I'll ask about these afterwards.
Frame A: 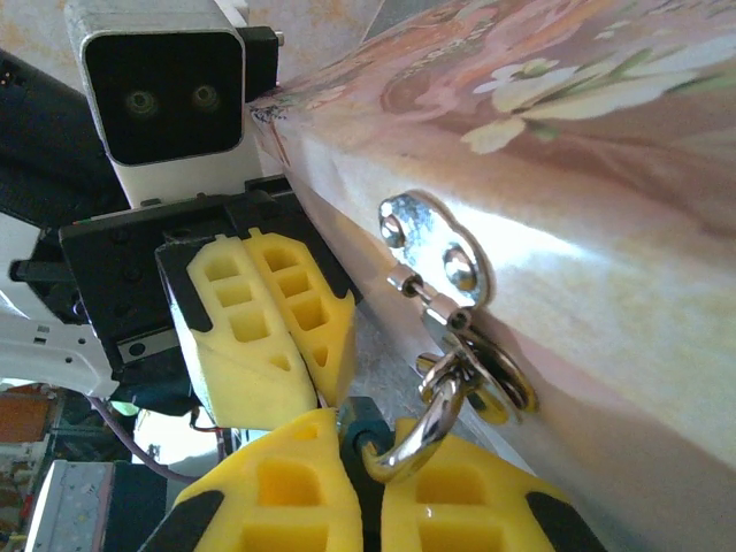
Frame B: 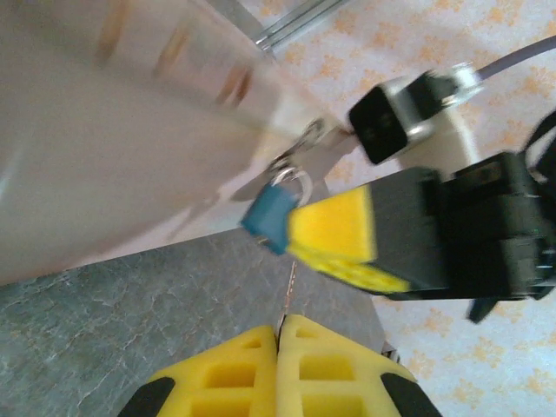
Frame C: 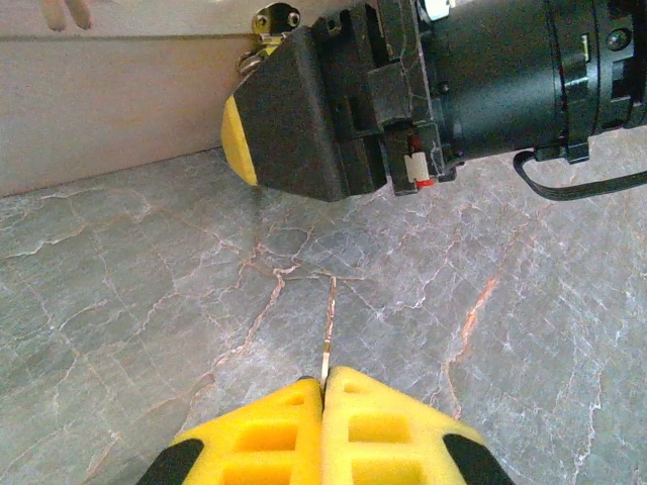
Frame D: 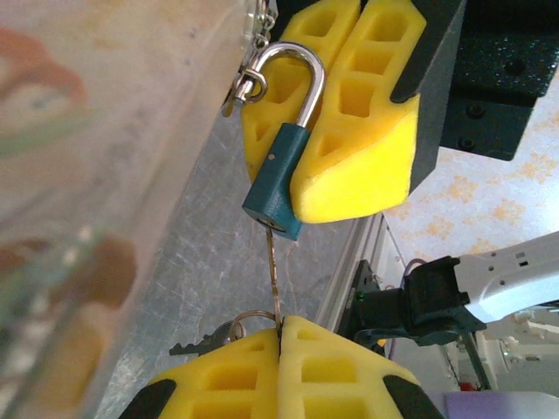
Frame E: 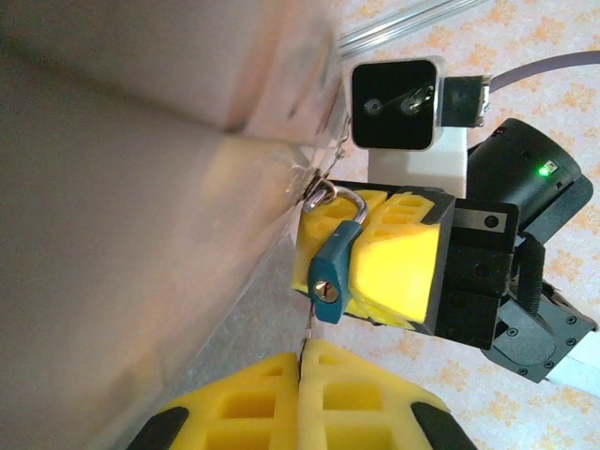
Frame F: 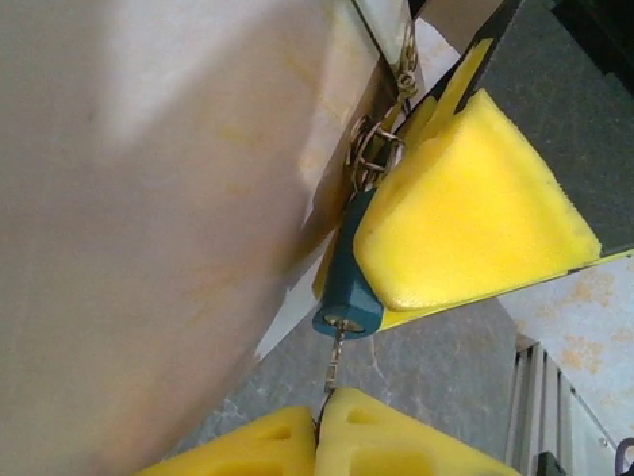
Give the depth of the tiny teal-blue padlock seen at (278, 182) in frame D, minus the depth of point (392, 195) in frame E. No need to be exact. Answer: -8 cm.
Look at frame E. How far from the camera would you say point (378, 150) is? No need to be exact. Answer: 21 cm.
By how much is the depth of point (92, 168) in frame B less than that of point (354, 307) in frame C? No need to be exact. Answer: 11 cm.
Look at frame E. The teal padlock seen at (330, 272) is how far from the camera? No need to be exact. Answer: 11 cm.
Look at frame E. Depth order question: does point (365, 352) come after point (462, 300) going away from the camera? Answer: Yes.
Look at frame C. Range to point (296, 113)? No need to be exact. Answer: 14 cm.
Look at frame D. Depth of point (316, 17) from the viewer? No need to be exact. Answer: 10 cm.
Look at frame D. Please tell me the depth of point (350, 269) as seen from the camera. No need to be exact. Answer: 51 cm.
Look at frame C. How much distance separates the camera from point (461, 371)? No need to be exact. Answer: 20 cm.
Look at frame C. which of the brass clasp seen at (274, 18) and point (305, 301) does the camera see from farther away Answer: Point (305, 301).
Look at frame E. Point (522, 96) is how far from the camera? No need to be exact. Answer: 69 cm.
